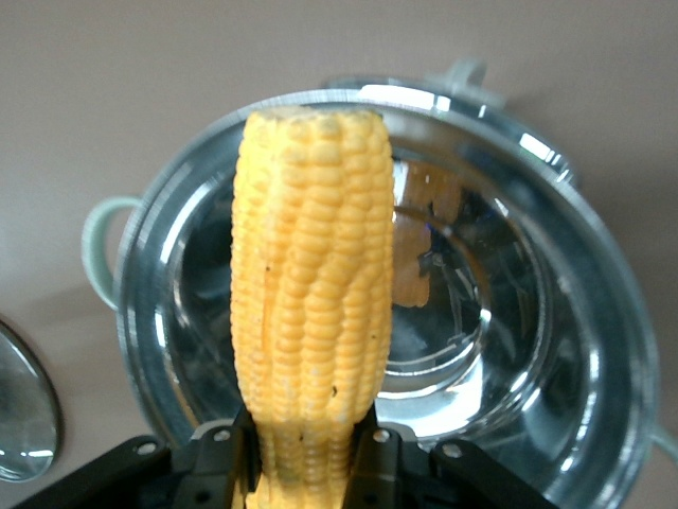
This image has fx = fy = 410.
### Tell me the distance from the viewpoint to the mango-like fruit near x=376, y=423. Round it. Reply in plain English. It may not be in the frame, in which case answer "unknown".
unknown

### Camera-to-point x=654, y=106 range? Round it. Reply in plain English.
9 inches from the camera.

### What's the distance to point x=649, y=81 from the camera position? Round it. Reply in plain English.
Its depth is about 9 inches.

### Where in the image can you see the corn cob? It may not be in the frame, in which case answer "unknown".
x=314, y=276

